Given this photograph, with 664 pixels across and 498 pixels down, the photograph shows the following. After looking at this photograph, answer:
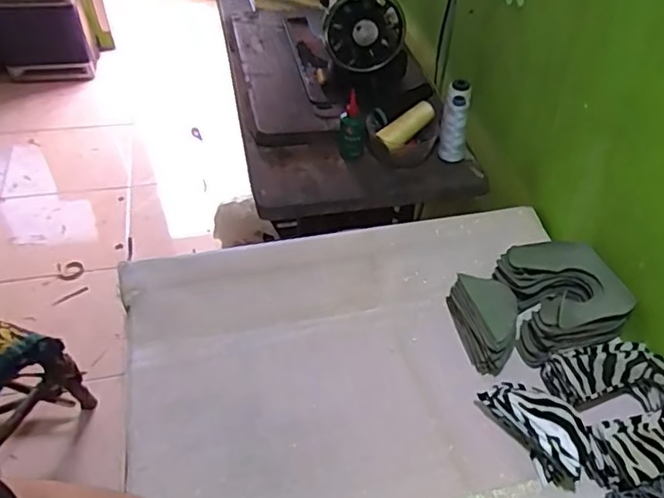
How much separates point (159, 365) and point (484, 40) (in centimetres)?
80.2

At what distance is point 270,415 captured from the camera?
67.6 cm

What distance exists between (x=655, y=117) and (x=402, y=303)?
38.7cm

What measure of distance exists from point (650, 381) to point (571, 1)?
530mm

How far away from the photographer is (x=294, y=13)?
148.5 cm

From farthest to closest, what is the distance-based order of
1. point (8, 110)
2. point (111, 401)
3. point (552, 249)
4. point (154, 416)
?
point (8, 110)
point (111, 401)
point (552, 249)
point (154, 416)

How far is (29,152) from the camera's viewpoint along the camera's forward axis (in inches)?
99.13

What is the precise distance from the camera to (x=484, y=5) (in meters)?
1.06

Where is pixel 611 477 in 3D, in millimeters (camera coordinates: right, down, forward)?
(294, 241, 578)

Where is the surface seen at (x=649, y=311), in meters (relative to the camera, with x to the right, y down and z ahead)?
(0.397, 0.078, 0.688)

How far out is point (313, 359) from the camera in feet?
2.42

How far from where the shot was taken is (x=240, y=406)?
68.7cm

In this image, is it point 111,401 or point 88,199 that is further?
point 88,199

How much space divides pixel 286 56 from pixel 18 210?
53.88 inches

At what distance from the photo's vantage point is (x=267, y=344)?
755 mm

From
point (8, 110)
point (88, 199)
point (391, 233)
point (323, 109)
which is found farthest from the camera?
point (8, 110)

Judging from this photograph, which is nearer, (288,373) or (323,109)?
(288,373)

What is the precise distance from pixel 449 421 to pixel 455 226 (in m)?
0.34

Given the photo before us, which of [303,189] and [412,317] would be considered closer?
[412,317]

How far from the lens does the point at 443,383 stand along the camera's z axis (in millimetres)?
696

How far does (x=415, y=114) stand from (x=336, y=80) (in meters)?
0.17

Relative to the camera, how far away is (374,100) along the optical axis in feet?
3.63

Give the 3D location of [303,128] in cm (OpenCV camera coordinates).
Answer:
(-4.7, -21.7, 109.1)
